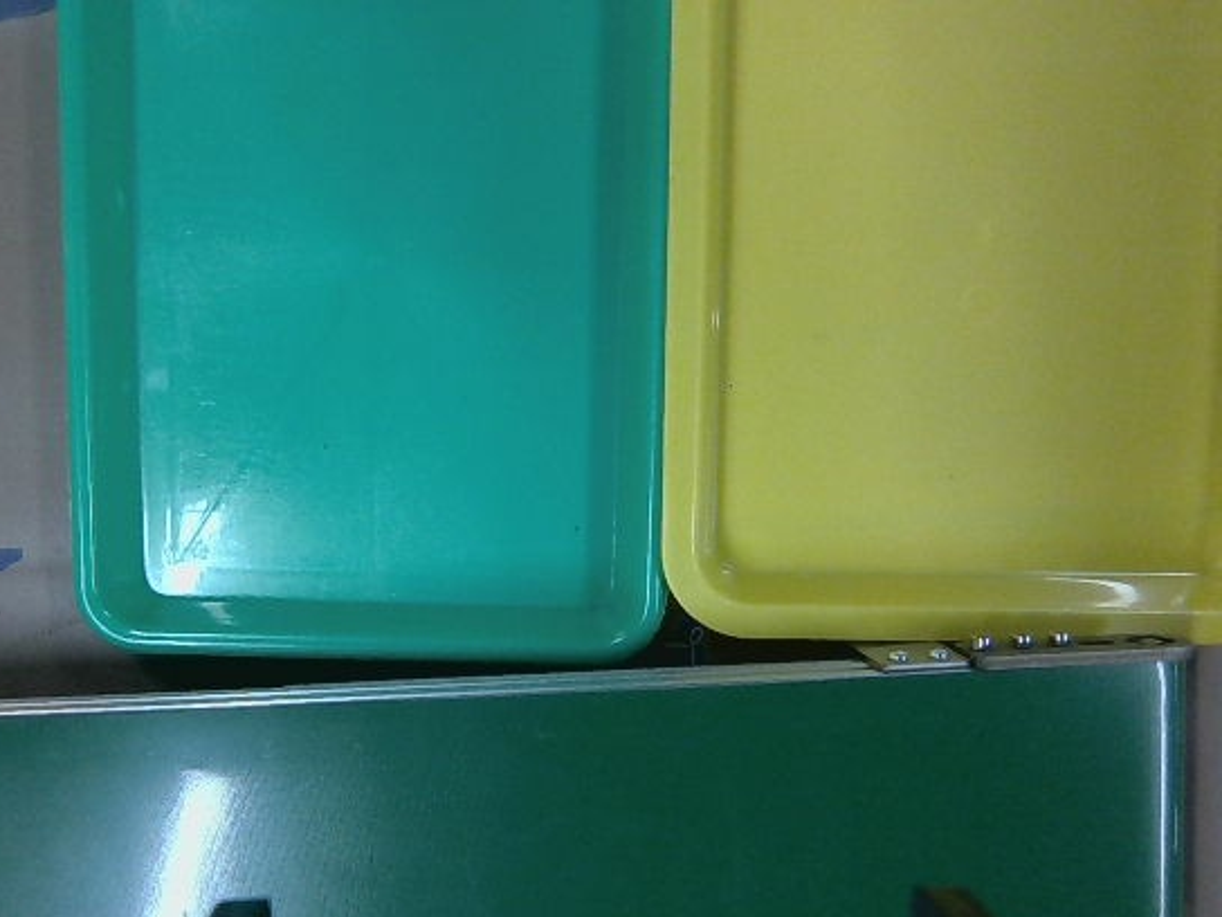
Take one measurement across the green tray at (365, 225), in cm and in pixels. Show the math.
Real size ≈ 24.8 cm
Edges: (70, 329), (661, 329)
Apparent size = 661 - 70 = 591 px
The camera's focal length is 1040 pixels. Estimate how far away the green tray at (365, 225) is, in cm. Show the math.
Depth = focal length * real size / apparent size = 1040 * 24.8 / 591 = 43.6 cm
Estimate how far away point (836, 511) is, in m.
0.448
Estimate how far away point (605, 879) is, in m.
0.404
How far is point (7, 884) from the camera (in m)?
0.415
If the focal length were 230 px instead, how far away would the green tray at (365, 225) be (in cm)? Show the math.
Depth = focal length * real size / apparent size = 230 * 24.8 / 591 = 9.7 cm
